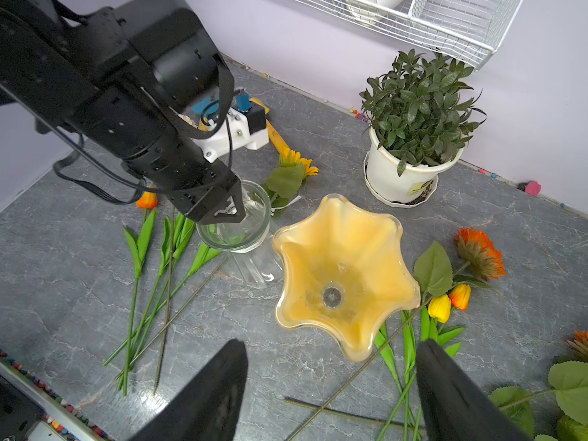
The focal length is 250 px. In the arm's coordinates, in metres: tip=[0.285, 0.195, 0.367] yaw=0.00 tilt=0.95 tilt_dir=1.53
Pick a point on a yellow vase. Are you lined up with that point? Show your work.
Yellow vase: at (355, 236)
Spot straight below the gripper: (315, 354)
Error right in the picture ≈ 0.039 m
Error up in the picture ≈ 0.115 m
Picture right, in the arm's axes = (cos(yaw), sin(yaw)) = (cos(0.00), sin(0.00)) = (1.000, 0.000)
Picture up, in the arm's axes = (-sin(yaw), cos(yaw)) = (0.000, 1.000)
Move = error right × picture right + error up × picture up = 0.039 × (1.000, 0.000) + 0.115 × (0.000, 1.000) = (0.039, 0.115) m
Target = tip + move = (0.285, 0.195) + (0.039, 0.115) = (0.324, 0.310) m
Length of the move = √(0.039² + 0.115²) = 0.121 m
Lined up (within 0.02 m)? 0.121 ≥ 0.02, so no
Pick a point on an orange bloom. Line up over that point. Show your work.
Orange bloom: at (475, 247)
Spot straight below the gripper: (315, 354)
Error right in the picture ≈ 0.278 m
Error up in the picture ≈ 0.161 m
Picture right, in the arm's axes = (cos(yaw), sin(yaw)) = (cos(0.00), sin(0.00)) = (1.000, 0.000)
Picture up, in the arm's axes = (-sin(yaw), cos(yaw)) = (0.000, 1.000)
Move = error right × picture right + error up × picture up = 0.278 × (1.000, 0.000) + 0.161 × (0.000, 1.000) = (0.278, 0.161) m
Target = tip + move = (0.285, 0.195) + (0.278, 0.161) = (0.563, 0.356) m
Length of the move = √(0.278² + 0.161²) = 0.321 m
Lined up before the move (within 0.02 m)? 0.321 ≥ 0.02, so no
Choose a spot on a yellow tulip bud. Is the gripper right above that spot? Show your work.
Yellow tulip bud: at (438, 308)
Spot straight below the gripper: (315, 354)
Error right in the picture ≈ 0.208 m
Error up in the picture ≈ 0.067 m
Picture right, in the arm's axes = (cos(yaw), sin(yaw)) = (cos(0.00), sin(0.00)) = (1.000, 0.000)
Picture up, in the arm's axes = (-sin(yaw), cos(yaw)) = (0.000, 1.000)
Move = error right × picture right + error up × picture up = 0.208 × (1.000, 0.000) + 0.067 × (0.000, 1.000) = (0.208, 0.067) m
Target = tip + move = (0.285, 0.195) + (0.208, 0.067) = (0.493, 0.262) m
Length of the move = √(0.208² + 0.067²) = 0.219 m
Lined up (within 0.02 m)? 0.219 ≥ 0.02, so no
